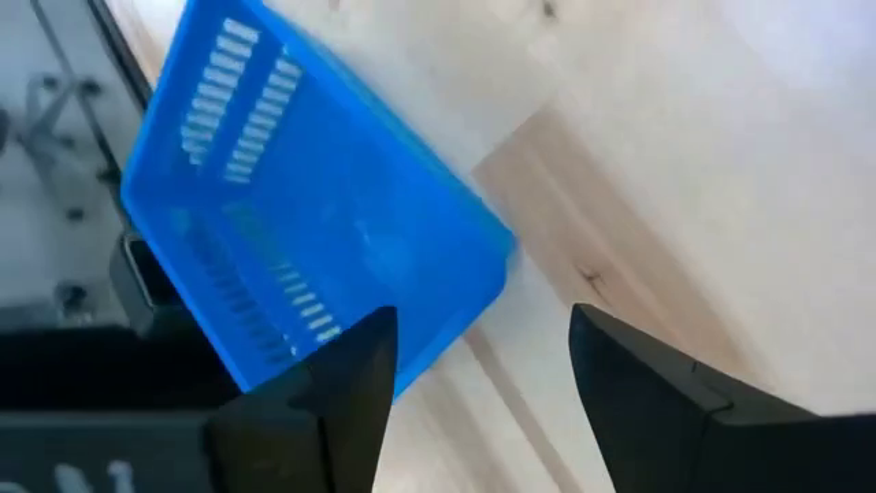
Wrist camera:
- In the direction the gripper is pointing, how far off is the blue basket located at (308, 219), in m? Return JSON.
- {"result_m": 0.123}
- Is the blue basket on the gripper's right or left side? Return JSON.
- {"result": "left"}
